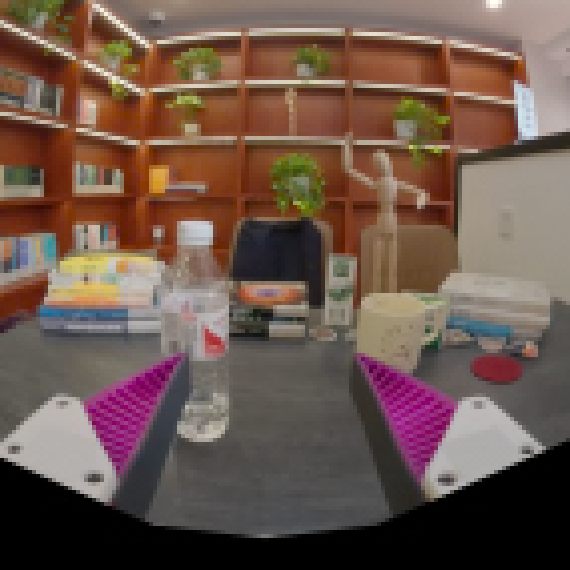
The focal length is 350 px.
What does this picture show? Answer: It shows a robot-style gripper over a table with a water bottle, a mug, books and a wooden figure, in a room lined with wooden bookshelves.
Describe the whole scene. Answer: A gripper with two purple-lined fingers reaches over a dark grey table holding a clear plastic bottle, a cream mug, a wooden mannequin figure and several stacks of books. Behind the table are chairs, one with something dark draped over it. Reddish-brown wooden shelves with books and green potted plants fill the background.
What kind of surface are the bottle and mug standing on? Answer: They are standing on a dark grey tabletop.
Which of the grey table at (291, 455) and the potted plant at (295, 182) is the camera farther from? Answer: potted plant
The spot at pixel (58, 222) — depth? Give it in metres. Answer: 1.83
